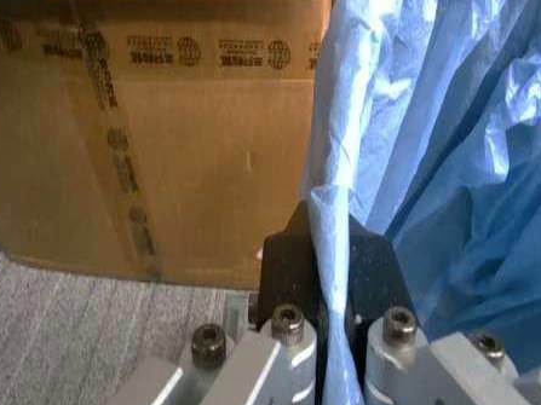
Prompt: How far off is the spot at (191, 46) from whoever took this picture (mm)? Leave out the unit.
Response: 434

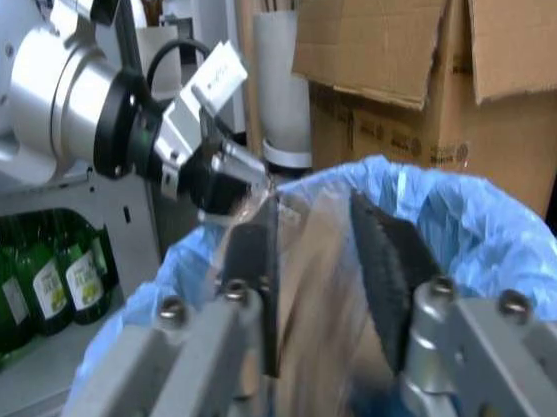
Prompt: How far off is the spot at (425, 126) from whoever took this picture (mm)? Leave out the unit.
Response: 580

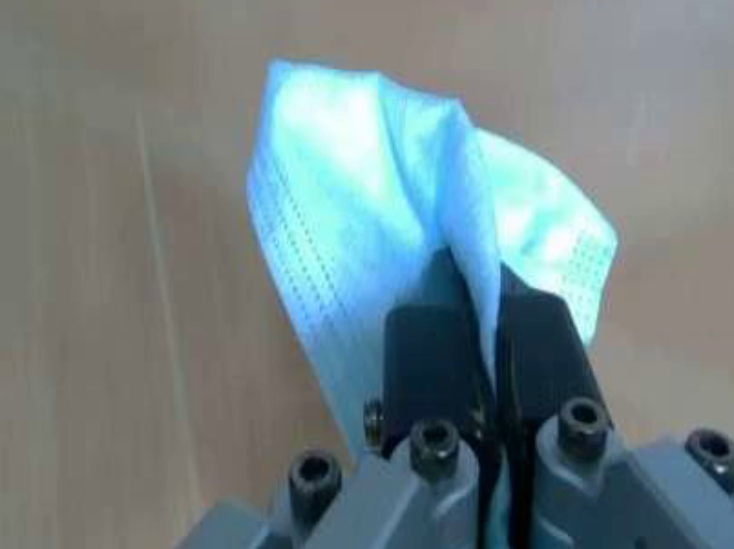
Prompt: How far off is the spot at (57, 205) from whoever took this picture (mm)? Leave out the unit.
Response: 296

